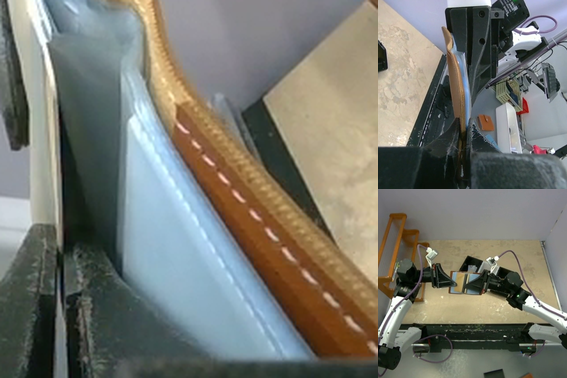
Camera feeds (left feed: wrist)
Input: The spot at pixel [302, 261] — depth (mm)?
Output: Maybe 83 mm.
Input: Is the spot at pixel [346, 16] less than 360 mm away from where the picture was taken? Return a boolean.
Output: false
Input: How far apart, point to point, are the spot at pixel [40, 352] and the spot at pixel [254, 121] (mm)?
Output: Looks like 667 mm.
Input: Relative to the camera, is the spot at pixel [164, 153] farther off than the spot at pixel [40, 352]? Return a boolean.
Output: true
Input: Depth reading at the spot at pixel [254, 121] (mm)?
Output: Estimated at 737 mm.
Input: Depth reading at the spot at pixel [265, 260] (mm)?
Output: Around 87 mm.
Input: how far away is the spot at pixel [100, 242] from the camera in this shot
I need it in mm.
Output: The camera is 130 mm from the spot at pixel [100, 242].
